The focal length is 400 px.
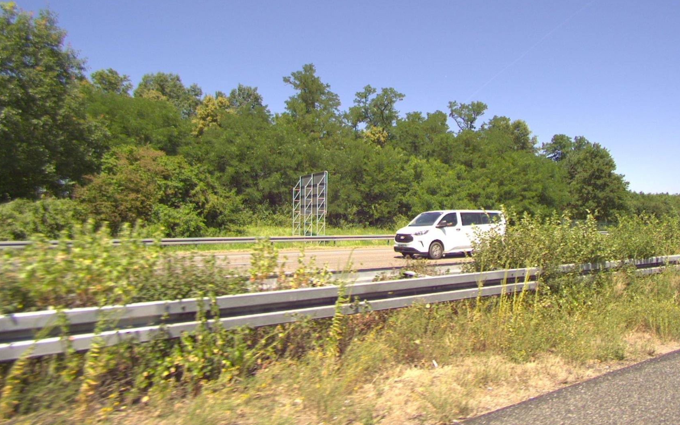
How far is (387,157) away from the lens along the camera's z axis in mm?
39766

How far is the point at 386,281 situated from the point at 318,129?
49.2 m

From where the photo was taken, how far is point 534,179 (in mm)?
43526

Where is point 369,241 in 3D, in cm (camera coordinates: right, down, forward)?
(200, 191, 2698)

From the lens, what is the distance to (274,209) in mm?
36131

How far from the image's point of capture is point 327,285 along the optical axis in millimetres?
4161

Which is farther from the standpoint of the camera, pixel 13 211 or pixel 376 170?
pixel 376 170

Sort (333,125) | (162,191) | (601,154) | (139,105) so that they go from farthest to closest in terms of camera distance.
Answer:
(601,154) > (333,125) > (139,105) > (162,191)

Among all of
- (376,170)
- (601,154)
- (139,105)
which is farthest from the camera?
(601,154)

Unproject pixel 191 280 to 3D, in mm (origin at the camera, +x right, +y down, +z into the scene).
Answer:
(-1303, 580, 3565)

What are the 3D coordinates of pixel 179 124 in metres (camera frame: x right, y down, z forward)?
(-13.61, -7.18, 34.46)

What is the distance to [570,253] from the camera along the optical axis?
5.85 meters

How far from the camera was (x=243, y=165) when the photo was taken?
35.0 metres

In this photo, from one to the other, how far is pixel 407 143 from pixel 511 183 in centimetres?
1925

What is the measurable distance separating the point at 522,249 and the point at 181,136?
3306cm

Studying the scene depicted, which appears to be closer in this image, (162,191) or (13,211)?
(13,211)

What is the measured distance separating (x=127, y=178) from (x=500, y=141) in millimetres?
59751

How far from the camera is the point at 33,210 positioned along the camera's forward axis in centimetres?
2029

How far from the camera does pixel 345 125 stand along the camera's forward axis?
5243cm

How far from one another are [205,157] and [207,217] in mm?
10676

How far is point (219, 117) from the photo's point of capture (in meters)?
38.6

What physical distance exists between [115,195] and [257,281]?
22.2 m

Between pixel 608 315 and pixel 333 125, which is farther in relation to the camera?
pixel 333 125
